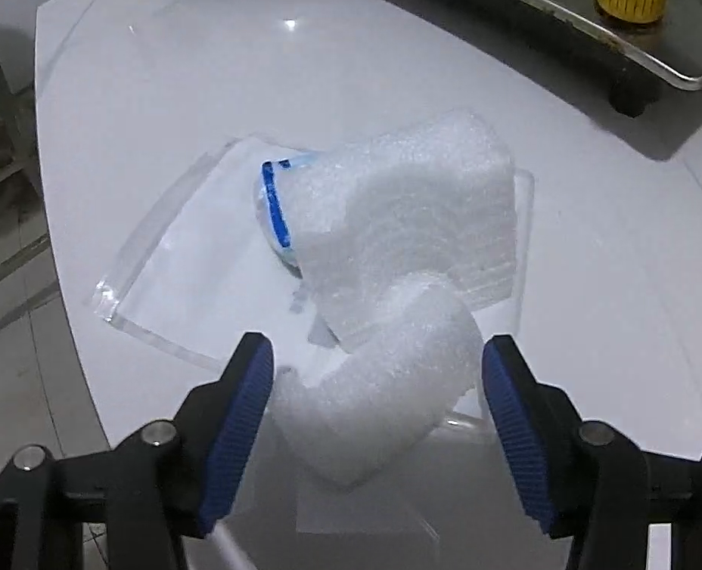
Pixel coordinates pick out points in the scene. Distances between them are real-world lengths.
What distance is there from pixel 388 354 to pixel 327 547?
63mm

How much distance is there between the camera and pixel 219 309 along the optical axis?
0.165m

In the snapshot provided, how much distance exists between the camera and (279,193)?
0.130 m

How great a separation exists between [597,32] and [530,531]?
0.223 meters

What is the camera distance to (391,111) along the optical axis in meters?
0.237

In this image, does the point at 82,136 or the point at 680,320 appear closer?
the point at 680,320

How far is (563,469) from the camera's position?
7.2 centimetres

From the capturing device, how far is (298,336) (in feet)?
0.525

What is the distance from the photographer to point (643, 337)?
0.155 metres

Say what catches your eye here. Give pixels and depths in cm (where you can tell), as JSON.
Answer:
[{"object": "folded white foam sheet", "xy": [427, 199], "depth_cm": 12.6}, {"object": "foam roll", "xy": [375, 394], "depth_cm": 13.9}, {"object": "clear plastic bag", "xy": [172, 274]}, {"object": "blue-and-white crumpled wrapper", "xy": [276, 207]}, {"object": "white table", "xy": [632, 319], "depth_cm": 16.0}]

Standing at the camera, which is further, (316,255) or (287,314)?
(287,314)

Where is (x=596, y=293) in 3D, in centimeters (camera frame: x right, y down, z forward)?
(9.8, 0.6, 16.8)

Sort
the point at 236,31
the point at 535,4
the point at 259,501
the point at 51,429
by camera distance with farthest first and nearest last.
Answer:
the point at 51,429
the point at 236,31
the point at 535,4
the point at 259,501

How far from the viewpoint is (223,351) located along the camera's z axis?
0.513 feet

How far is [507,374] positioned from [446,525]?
0.056 m

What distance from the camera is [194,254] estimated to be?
17.5 cm

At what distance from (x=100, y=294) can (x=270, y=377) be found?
0.094 metres

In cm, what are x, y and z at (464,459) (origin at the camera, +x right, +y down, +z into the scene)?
(3.4, 5.5, 13.5)
